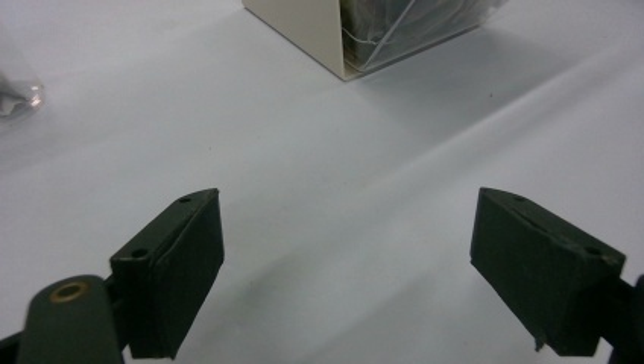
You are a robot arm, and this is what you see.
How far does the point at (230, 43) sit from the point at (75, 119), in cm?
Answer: Taking depth into account, the point at (75, 119) and the point at (230, 43) are 10.5 cm apart.
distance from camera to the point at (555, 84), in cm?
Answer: In camera coordinates, the point at (555, 84) has a depth of 20.1 cm.
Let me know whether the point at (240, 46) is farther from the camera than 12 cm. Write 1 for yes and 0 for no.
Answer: 1
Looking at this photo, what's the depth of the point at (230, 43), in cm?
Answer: From where the picture was taken, the point at (230, 43) is about 22.3 cm away.
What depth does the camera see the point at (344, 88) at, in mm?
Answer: Looking through the camera, the point at (344, 88) is about 192 mm away.
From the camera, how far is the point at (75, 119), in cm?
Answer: The point at (75, 119) appears at a camera distance of 17.2 cm.
